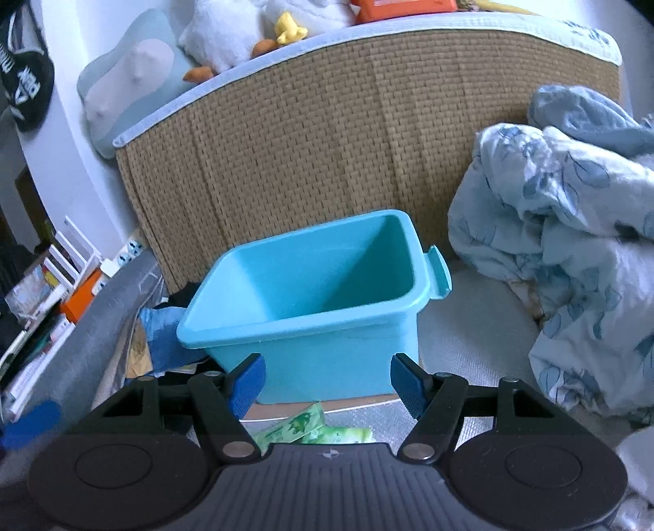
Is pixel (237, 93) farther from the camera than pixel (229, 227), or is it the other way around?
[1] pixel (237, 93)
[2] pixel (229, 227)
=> [2]
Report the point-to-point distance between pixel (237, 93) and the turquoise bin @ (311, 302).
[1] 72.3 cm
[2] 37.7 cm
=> [2]
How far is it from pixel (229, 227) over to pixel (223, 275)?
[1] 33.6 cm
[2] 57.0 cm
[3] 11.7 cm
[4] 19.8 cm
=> [4]
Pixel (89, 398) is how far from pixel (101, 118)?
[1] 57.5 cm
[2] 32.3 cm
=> [1]
